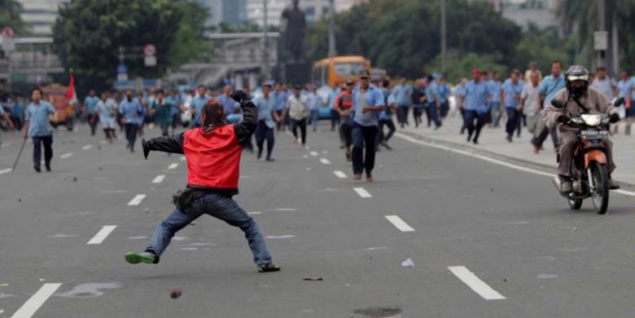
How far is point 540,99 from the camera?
25.0 metres

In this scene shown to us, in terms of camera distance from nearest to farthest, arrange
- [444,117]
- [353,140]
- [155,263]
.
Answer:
1. [155,263]
2. [353,140]
3. [444,117]

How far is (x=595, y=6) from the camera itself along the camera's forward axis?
2862 inches

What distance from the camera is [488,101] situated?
3341 centimetres

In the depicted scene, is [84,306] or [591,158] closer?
[84,306]

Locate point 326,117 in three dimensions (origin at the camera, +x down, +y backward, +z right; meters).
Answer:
(-1.63, -55.38, 0.37)

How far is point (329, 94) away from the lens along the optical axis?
50.5 m

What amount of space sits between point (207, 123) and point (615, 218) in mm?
5035

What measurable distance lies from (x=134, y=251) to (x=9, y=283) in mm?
2244

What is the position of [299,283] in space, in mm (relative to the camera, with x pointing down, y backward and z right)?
(929, -10430, -137)

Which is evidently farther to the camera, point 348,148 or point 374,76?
point 374,76

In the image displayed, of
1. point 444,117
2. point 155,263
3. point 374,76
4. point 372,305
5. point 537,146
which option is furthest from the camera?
point 374,76

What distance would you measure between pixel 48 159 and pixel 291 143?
1201 centimetres

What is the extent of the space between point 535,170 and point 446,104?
31.7 meters

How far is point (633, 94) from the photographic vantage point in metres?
39.9

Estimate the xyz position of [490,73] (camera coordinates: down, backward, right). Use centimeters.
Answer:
(-248, -4072, 505)

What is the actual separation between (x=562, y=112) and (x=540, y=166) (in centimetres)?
838

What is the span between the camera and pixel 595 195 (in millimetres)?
14789

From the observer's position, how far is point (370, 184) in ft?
68.5

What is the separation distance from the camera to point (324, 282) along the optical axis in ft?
34.2

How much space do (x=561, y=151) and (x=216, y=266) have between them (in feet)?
17.2

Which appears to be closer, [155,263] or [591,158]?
[155,263]

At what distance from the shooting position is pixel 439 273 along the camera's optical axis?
1070 cm
